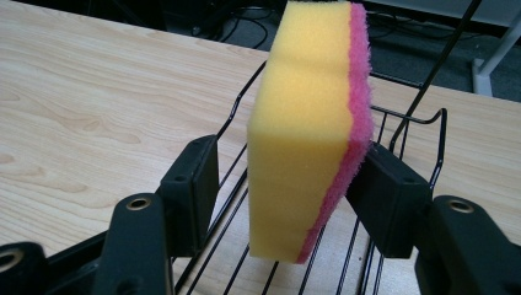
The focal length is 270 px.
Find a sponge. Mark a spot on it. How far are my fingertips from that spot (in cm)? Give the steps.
Where the fingertips would meet: pixel (281, 162), depth ≈ 11.2 cm
Sponge: pixel (310, 124), depth ≈ 6.7 cm
Forward = object depth - fingertip depth = 6.7 - 11.2 = -4.5 cm
Right of the fingertips ≈ 0.4 cm
Down from the fingertips ≈ -1.2 cm
Distance = √(forward² + right² + down²) = √((-4.5)² + 0.4² + (-1.2)²) = 4.7 cm
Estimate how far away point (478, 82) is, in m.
1.204
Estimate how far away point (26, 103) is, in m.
0.284
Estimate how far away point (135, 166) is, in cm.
23.1
